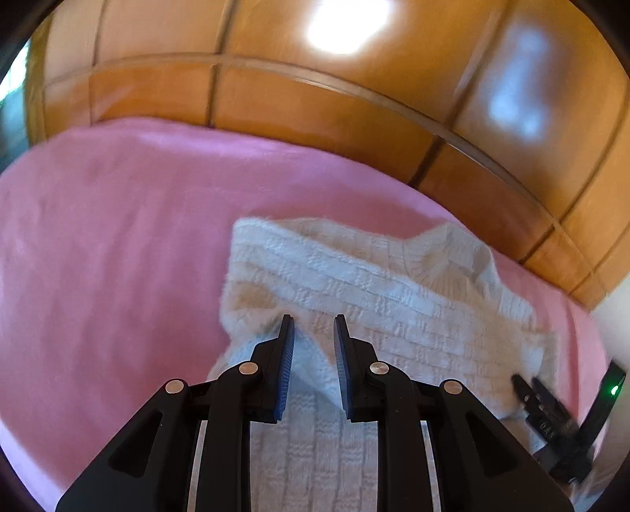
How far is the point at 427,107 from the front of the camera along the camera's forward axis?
29.3 centimetres

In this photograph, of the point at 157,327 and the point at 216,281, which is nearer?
the point at 157,327

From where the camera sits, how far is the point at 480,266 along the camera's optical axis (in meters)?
0.26

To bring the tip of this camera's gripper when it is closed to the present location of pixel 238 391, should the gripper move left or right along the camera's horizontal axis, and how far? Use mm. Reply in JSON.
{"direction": "left", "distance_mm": 23}

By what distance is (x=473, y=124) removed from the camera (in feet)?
0.95

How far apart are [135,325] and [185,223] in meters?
0.11

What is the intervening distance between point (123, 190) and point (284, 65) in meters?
0.29

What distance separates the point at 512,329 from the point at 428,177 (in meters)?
0.29

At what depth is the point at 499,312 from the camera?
0.25 m

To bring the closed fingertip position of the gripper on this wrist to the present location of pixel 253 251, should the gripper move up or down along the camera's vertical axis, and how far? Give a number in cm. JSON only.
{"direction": "up", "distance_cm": 4.4}

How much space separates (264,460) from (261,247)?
15.7 centimetres

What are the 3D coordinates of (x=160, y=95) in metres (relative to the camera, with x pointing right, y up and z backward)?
(-0.286, 0.310, -0.299)

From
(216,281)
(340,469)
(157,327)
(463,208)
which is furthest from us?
(463,208)

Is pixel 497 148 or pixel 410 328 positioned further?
pixel 497 148

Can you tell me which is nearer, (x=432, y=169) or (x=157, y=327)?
(x=157, y=327)

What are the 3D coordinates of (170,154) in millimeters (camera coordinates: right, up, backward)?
(-199, 149, -266)

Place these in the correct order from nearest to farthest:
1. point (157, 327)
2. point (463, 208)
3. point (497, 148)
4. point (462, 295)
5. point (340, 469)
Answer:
point (340, 469) → point (157, 327) → point (462, 295) → point (497, 148) → point (463, 208)

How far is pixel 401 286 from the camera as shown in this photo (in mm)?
204

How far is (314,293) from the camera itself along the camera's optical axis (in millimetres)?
182

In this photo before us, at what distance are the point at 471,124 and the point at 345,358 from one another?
1.359 ft

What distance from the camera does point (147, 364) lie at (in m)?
0.12

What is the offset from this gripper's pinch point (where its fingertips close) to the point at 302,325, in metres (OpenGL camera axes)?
(-0.008, -0.007, -0.032)

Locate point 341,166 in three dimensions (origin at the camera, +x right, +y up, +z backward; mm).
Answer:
(39, 145, -341)

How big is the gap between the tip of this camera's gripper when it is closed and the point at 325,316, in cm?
4.3

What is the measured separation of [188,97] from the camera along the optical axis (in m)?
0.31

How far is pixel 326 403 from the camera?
146 millimetres

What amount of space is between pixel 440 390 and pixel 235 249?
0.560 ft
